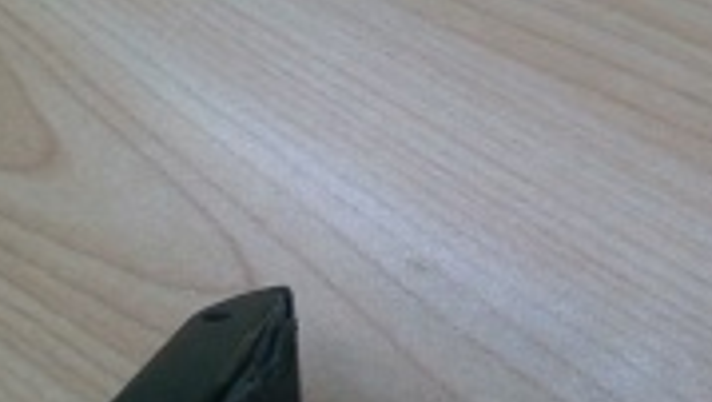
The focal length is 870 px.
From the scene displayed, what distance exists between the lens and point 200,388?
0.234 ft

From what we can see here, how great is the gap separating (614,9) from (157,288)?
0.087 metres

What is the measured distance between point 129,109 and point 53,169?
1.5 centimetres

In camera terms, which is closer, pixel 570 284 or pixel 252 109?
pixel 570 284

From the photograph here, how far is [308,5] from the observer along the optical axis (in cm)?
15.5

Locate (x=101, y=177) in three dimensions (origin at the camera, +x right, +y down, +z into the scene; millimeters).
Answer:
(-37, -3, 138)

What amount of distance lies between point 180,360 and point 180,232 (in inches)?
2.15

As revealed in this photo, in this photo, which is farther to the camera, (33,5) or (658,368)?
(33,5)

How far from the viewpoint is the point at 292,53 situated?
149mm

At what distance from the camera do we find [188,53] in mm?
152

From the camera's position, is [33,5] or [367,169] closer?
[367,169]

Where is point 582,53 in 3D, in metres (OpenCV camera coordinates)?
(0.038, -0.024, 0.142)

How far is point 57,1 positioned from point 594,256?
0.337ft

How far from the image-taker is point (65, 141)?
143 millimetres

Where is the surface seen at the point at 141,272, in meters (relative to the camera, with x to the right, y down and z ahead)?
(-0.029, 0.010, 0.127)

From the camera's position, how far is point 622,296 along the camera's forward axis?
0.377ft

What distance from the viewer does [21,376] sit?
120 millimetres

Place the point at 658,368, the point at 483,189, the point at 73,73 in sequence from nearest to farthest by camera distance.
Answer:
the point at 658,368, the point at 483,189, the point at 73,73

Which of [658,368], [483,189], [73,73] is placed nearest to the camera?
[658,368]

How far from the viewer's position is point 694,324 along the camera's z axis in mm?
111

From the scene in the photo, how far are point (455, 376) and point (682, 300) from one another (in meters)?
0.033

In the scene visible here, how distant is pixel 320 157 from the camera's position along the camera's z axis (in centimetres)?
13.6
